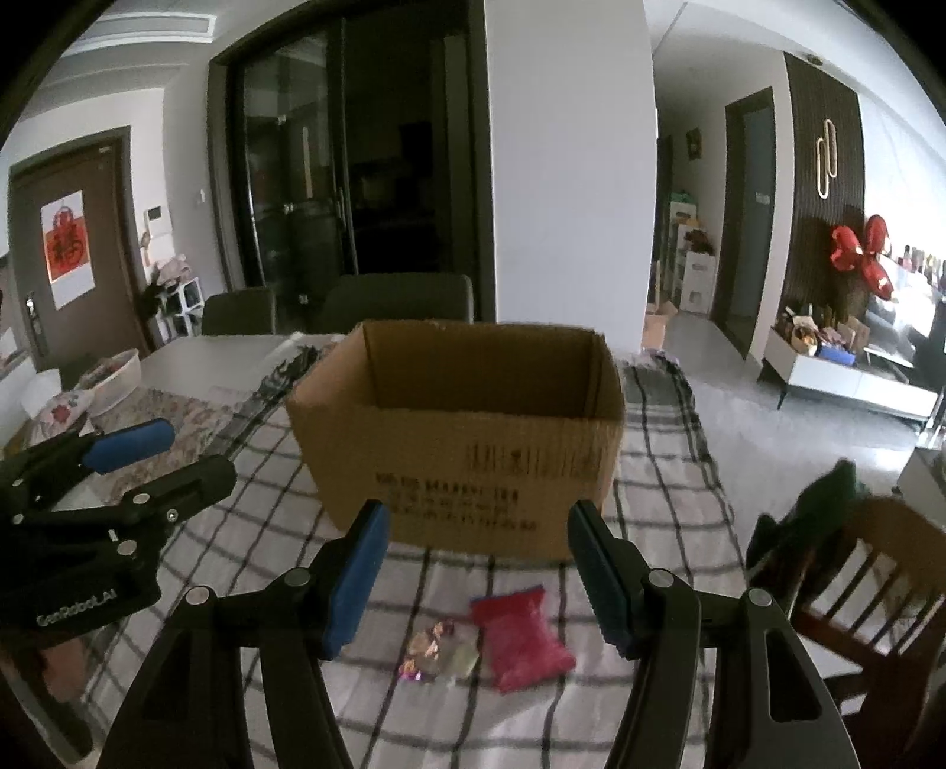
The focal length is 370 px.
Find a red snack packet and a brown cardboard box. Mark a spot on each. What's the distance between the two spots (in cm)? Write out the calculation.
Red snack packet: pixel (524, 652), depth ≈ 20.5 cm
Brown cardboard box: pixel (480, 430), depth ≈ 20.9 cm
Difference across the image ≈ 15.5 cm
Depth difference = 20.9 - 20.5 = 0.4 cm
Distance = sqrt(difference across the image^2 + depth difference^2) = sqrt(15.5^2 + 0.4^2) = 15.5 cm
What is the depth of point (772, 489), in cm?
117.6
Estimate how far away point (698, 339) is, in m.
2.447
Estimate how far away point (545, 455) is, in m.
0.211
